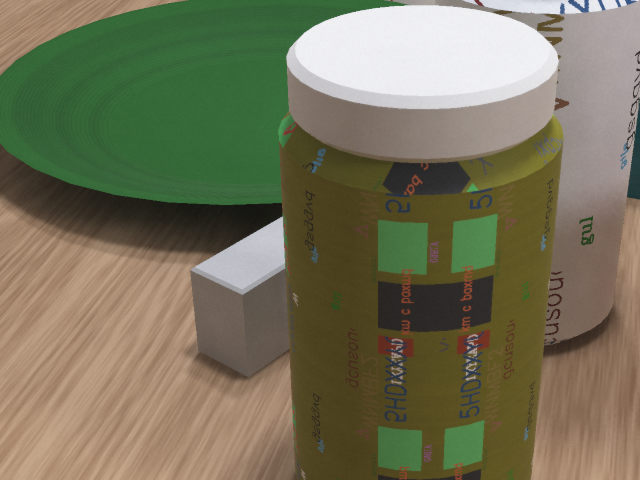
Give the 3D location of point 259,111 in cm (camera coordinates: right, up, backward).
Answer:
(-2.9, 6.1, -51.9)

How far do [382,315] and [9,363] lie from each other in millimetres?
165

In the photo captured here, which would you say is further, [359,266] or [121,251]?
[121,251]

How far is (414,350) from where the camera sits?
0.246 meters

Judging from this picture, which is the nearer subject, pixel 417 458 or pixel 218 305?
pixel 417 458

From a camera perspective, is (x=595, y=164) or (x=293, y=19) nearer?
(x=595, y=164)

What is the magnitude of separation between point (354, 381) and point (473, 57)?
7.9 centimetres

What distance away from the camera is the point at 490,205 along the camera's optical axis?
9.06 inches

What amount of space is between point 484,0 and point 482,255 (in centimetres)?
9.7

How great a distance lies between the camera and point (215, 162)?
18.62 inches

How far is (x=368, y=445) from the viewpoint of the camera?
263mm

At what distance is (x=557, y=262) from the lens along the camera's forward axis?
13.23 inches

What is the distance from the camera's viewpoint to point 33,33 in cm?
63.3

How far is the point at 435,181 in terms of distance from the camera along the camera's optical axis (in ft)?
0.743

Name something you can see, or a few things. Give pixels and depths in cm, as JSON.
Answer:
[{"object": "jar", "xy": [418, 242], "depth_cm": 23.2}]

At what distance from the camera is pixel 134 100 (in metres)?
0.534

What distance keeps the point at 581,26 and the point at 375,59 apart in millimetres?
86

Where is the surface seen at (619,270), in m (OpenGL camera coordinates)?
(0.108, -0.011, -0.398)
